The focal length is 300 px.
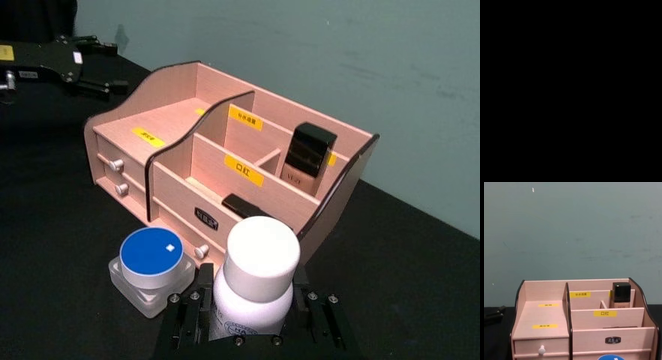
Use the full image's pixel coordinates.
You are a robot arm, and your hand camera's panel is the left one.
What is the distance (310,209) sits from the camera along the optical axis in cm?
27.0

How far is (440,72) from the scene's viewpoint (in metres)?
0.39

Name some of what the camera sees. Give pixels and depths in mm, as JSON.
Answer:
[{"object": "bottle", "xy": [255, 274], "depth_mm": 123}]

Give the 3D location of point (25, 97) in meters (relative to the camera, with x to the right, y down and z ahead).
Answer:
(-0.398, -0.155, 0.549)

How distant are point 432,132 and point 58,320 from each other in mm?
504

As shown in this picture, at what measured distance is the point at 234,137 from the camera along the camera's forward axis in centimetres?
37.6

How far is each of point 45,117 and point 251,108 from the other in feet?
1.21

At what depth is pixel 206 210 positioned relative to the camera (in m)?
0.27

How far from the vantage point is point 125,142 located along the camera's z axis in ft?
1.10

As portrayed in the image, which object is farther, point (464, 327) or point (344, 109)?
point (344, 109)

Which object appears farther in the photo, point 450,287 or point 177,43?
point 177,43

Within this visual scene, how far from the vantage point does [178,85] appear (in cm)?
42.7

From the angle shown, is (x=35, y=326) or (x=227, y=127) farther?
(x=227, y=127)

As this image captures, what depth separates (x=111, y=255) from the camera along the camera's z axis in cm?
31.0

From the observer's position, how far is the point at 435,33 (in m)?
0.38

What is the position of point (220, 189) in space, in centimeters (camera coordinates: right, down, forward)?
(-1.9, 1.0, 33.7)

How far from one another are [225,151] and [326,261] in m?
0.18

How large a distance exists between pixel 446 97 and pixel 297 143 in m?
0.26
